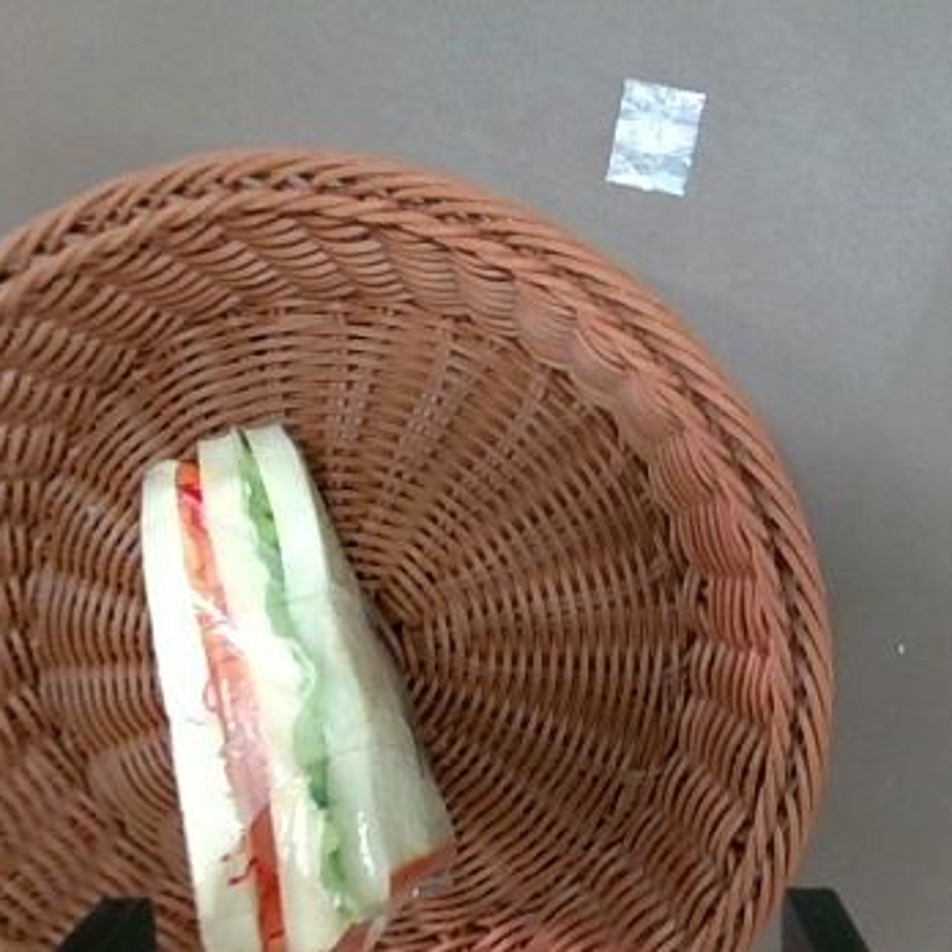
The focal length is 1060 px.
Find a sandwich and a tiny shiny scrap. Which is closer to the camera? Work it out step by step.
Sandwich: pixel (280, 698), depth ≈ 26.5 cm
Tiny shiny scrap: pixel (655, 135), depth ≈ 31.7 cm
Comparison: 26.5 < 31.7
Answer: sandwich
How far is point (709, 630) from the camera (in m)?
0.32
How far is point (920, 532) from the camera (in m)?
0.33
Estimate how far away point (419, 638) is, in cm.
34.1
